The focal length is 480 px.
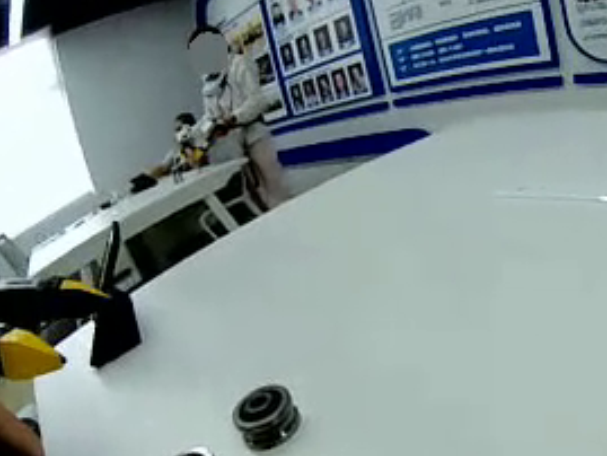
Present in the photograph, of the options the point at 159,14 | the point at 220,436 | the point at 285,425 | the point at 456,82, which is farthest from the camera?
the point at 159,14

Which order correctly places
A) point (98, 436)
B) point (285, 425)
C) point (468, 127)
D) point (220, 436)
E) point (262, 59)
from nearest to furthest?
point (285, 425)
point (220, 436)
point (98, 436)
point (468, 127)
point (262, 59)

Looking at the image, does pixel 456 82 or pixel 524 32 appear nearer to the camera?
pixel 524 32

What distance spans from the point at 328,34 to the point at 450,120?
1.122 meters

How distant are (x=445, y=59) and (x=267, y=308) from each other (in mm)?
2415

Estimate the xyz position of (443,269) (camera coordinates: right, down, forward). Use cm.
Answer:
(12.5, 3.7, 41.4)

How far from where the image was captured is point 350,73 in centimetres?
314.1

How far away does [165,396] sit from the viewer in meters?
0.386

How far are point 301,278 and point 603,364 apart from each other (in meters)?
0.342

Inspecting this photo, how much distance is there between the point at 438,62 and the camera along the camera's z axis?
255.5cm

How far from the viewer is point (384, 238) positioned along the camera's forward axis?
1.792ft

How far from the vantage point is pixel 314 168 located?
12.724 ft

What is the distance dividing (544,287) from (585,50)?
81.58 inches

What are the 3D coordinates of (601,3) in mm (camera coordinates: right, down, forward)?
(1213, -1088, 1685)

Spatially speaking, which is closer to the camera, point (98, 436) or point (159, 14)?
point (98, 436)

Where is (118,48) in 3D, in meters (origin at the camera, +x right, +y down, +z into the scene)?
(-1.829, -1.640, 3.988)

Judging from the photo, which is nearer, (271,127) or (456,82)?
(456,82)

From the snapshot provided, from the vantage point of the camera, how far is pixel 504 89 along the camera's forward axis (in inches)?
90.31

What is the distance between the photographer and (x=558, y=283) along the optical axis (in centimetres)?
32.0

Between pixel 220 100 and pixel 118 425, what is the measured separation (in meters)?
2.340

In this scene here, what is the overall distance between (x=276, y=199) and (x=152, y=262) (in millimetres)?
922

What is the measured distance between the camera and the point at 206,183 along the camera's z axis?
2160mm

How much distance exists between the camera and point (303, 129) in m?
3.790
